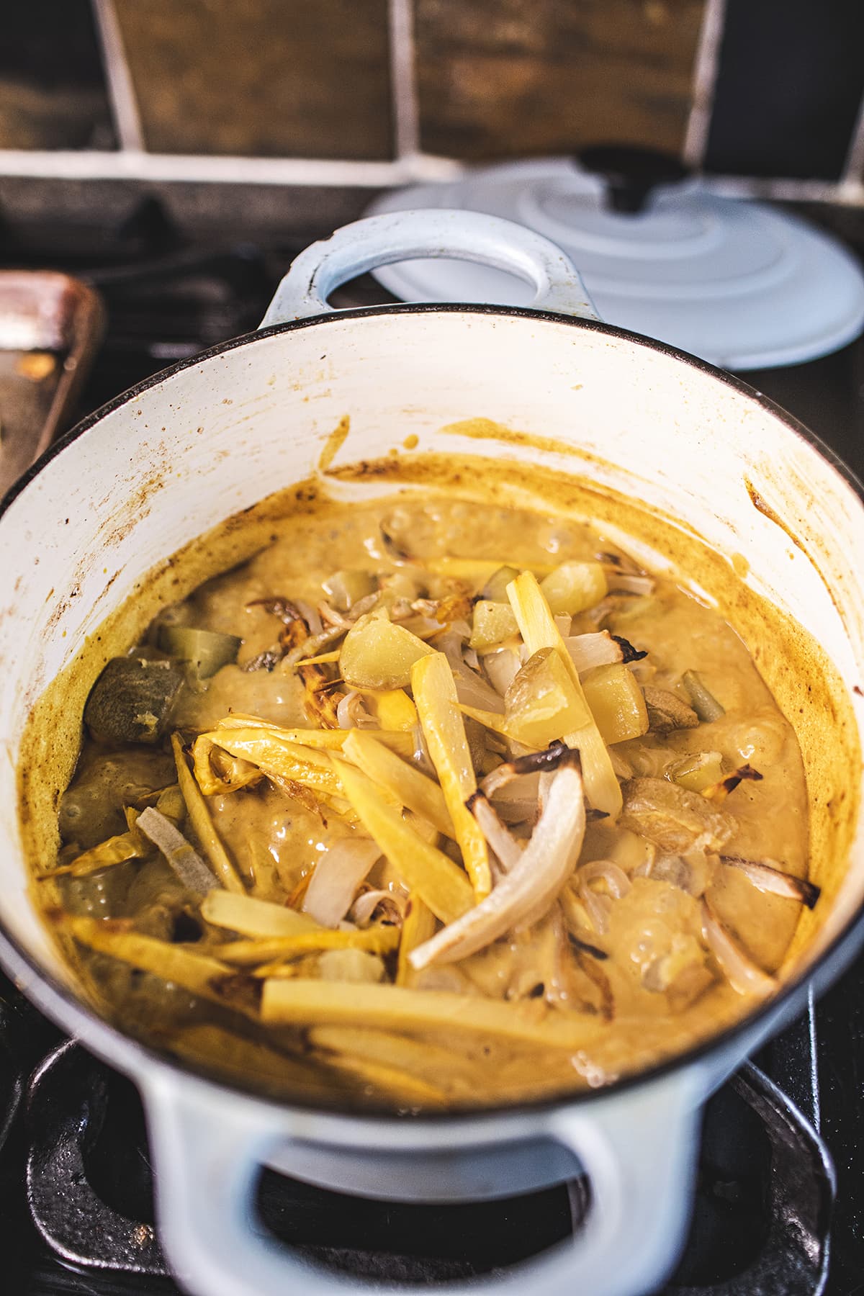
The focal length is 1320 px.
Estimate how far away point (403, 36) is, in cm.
64.2
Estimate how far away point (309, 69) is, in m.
0.661
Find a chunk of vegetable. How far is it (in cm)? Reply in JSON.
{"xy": [423, 1011], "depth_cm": 34.1}
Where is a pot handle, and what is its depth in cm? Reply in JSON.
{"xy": [426, 244], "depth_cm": 45.3}
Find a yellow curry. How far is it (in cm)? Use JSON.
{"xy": [433, 816], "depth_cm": 39.7}
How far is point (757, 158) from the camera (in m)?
0.666
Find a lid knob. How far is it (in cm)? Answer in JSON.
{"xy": [631, 173], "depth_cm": 56.6}
